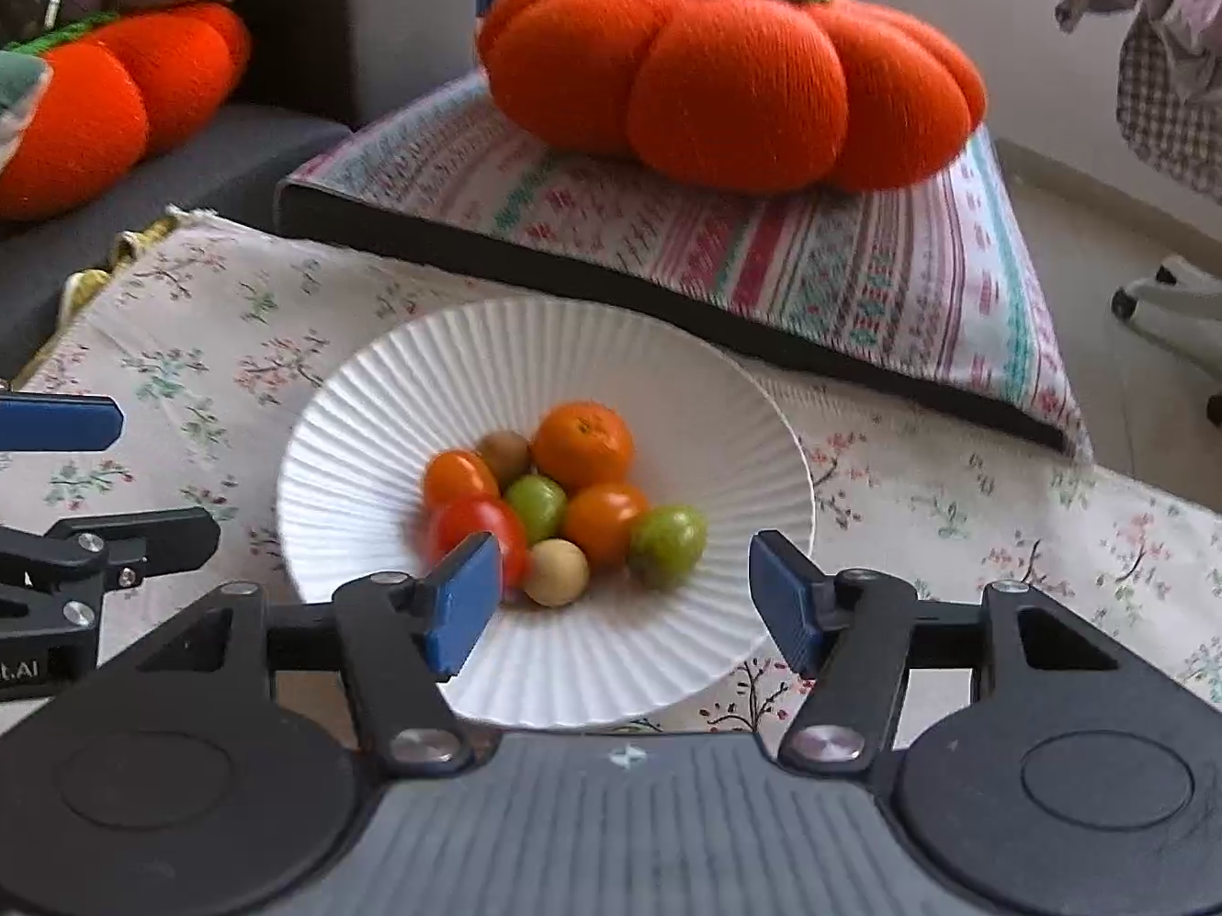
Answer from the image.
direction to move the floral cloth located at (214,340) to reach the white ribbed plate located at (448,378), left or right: right
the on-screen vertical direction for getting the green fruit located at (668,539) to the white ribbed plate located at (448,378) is up
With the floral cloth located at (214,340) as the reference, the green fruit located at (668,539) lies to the right in the picture.
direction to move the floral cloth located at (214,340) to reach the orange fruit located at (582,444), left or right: right
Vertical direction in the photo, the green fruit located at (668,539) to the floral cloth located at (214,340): up.
